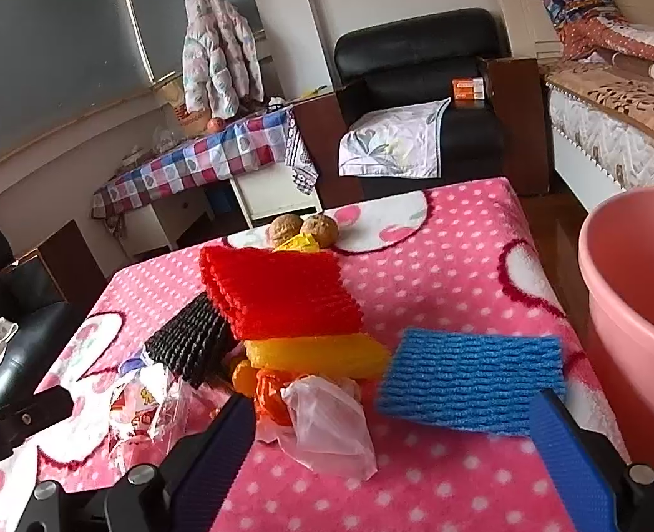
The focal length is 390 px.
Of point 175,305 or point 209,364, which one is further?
point 175,305

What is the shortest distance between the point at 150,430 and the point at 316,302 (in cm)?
13.2

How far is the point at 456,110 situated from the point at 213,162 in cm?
101.4

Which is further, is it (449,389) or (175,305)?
(175,305)

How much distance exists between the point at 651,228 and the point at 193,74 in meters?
1.818

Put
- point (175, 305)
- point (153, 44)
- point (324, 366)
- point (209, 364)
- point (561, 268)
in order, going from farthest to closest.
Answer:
1. point (153, 44)
2. point (561, 268)
3. point (175, 305)
4. point (209, 364)
5. point (324, 366)

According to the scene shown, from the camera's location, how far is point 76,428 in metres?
0.263

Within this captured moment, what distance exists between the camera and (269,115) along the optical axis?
145.6 cm

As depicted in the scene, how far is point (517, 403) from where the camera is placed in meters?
0.151

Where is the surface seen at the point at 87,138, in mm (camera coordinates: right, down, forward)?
(-1389, -726, 1787)

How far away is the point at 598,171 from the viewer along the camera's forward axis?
797 mm

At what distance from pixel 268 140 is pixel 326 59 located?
70.0cm

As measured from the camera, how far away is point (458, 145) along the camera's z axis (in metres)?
1.242

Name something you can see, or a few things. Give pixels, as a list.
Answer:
- crumpled clear plastic bag (329, 421)

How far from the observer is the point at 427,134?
49.37 inches

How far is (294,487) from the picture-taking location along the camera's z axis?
170mm

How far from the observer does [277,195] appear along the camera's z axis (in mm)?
1666

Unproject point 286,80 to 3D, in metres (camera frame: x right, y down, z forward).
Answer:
(-0.253, -1.003, 1.915)
